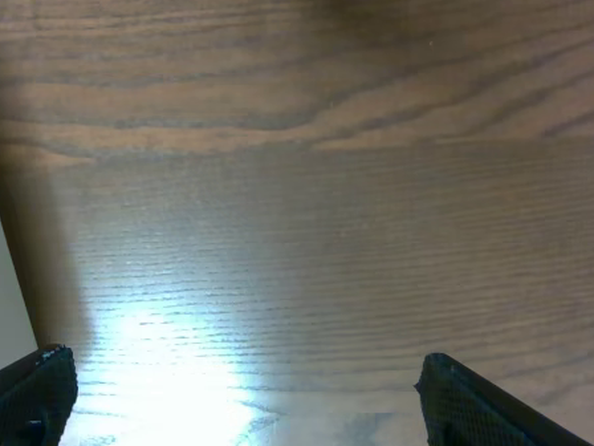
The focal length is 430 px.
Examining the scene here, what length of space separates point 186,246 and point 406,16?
19.6 cm

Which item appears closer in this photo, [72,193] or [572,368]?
[72,193]

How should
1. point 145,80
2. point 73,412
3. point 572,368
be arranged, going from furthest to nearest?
point 572,368, point 73,412, point 145,80

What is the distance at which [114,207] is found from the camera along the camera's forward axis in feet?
0.876

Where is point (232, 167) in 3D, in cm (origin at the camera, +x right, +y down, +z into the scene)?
(-4.1, -3.5, 27.1)

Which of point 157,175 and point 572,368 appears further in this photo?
point 572,368

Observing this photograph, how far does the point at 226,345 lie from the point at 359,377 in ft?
0.306

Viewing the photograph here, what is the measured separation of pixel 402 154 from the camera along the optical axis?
280 millimetres

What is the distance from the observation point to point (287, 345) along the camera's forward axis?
29.0 centimetres

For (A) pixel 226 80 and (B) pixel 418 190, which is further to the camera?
(B) pixel 418 190

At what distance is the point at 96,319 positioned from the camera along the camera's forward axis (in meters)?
0.275

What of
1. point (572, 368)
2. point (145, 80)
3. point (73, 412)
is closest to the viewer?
point (145, 80)

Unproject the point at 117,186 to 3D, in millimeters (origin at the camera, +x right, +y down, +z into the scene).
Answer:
(-116, -24, 265)

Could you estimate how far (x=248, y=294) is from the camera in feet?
0.928

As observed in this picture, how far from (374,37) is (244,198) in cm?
12.6

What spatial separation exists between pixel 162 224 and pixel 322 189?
0.106 meters

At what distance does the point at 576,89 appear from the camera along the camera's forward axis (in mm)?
285

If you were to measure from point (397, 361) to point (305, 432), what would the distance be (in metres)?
0.080

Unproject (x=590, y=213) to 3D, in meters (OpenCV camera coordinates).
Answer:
(0.185, -0.006, 0.297)

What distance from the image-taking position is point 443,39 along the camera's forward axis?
0.273m

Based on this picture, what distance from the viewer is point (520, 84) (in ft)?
0.923

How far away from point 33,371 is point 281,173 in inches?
8.31

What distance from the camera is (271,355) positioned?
29.0 centimetres
